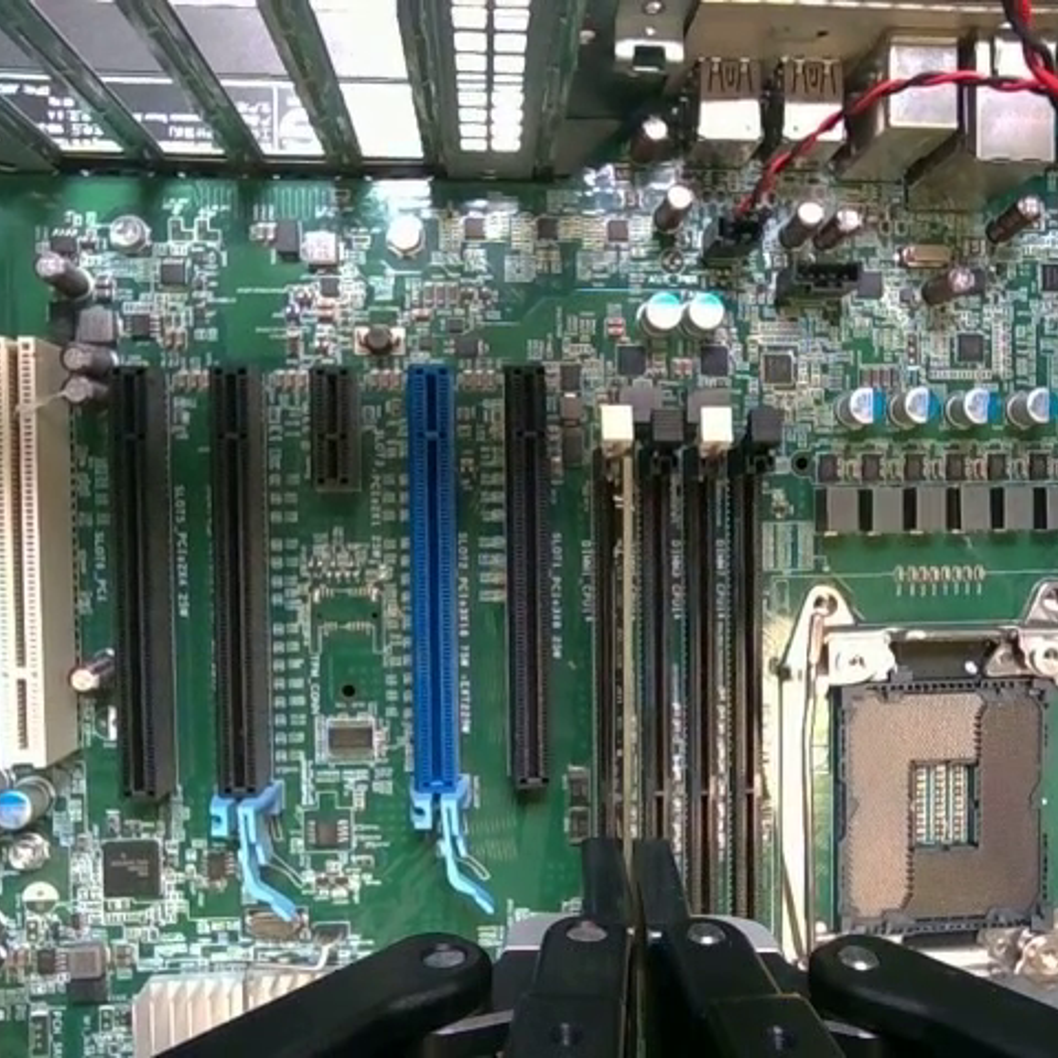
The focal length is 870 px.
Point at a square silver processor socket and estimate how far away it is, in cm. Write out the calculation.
Position in the image: (951, 772)
Opposite edges: (941, 688), (941, 929)
Size in the image = 929 − 688 = 241 px
True size ≈ 5.7 cm
Distance from the camera = focal length × true size / size in the image = 870 × 5.7 / 241 = 20.6 cm
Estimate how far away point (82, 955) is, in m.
0.188
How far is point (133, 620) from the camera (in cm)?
18.3
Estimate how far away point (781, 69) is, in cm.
18.0
